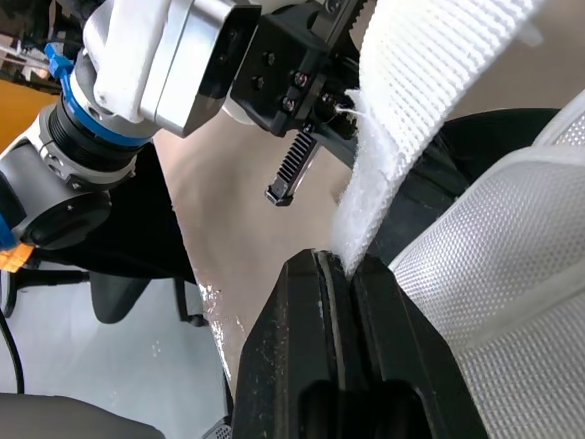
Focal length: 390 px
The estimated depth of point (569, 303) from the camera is 7.9 cm.
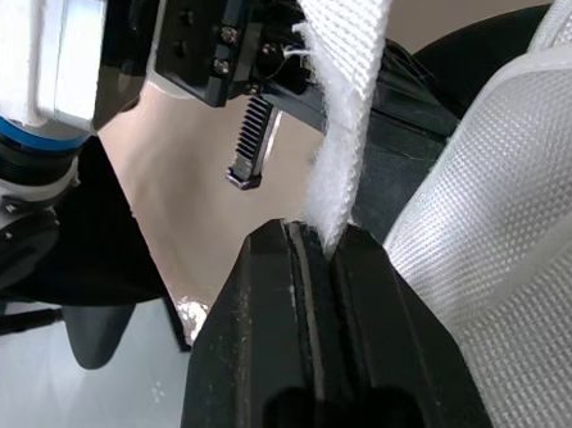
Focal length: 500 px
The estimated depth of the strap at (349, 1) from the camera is 6.8 cm.
